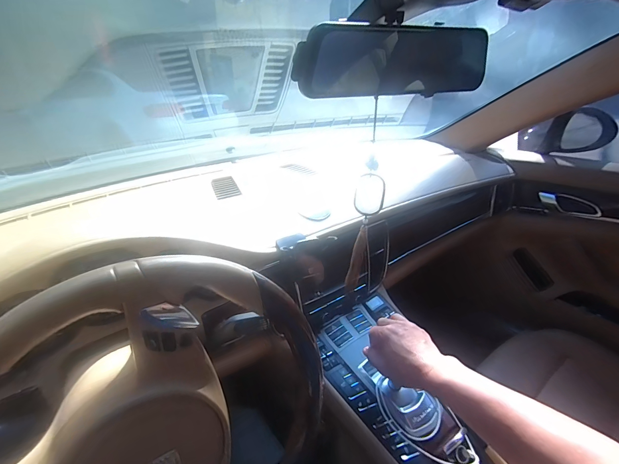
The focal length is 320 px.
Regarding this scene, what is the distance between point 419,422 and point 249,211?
506 millimetres

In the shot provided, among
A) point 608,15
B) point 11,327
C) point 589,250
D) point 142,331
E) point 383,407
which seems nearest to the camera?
point 11,327

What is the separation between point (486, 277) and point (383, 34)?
1.027 meters

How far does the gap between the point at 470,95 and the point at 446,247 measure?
1.715 feet

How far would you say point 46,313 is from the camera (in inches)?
9.29

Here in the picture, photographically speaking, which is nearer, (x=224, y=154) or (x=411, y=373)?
(x=411, y=373)

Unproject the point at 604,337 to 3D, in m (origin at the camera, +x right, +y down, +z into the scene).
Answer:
(0.842, 0.300, 0.912)

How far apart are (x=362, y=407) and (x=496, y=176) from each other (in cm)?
81.3

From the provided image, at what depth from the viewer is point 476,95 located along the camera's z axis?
103.5 centimetres

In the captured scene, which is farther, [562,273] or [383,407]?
[562,273]

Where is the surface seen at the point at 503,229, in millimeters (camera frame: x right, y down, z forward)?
(634, -8, 1044)

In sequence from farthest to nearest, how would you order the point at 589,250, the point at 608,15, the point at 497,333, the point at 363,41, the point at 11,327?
the point at 497,333
the point at 589,250
the point at 608,15
the point at 363,41
the point at 11,327

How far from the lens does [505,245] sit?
1.062m

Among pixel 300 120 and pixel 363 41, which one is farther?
pixel 300 120

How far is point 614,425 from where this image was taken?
0.800 metres

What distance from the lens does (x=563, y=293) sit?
96.9cm

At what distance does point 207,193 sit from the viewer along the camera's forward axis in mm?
689

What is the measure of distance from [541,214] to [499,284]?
28.1 centimetres

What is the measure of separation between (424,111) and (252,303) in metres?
1.048

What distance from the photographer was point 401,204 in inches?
43.38

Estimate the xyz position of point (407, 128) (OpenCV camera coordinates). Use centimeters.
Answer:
(35.2, -37.4, 115.1)

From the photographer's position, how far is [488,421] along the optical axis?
373 millimetres

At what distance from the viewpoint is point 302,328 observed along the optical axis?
379mm
